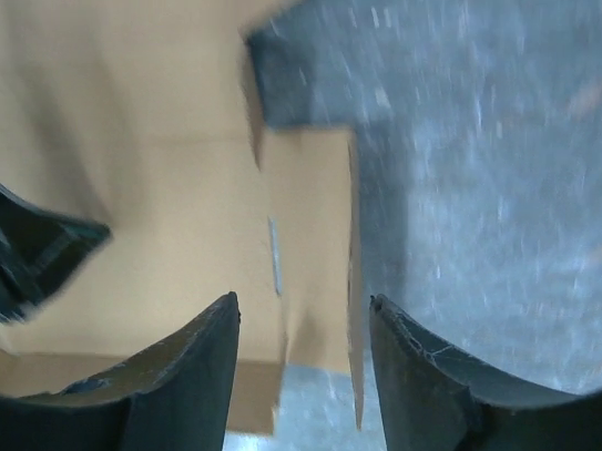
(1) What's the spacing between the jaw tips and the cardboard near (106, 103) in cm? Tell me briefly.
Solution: From the fingertips, the distance to the cardboard near (106, 103) comes to 23.7 cm.
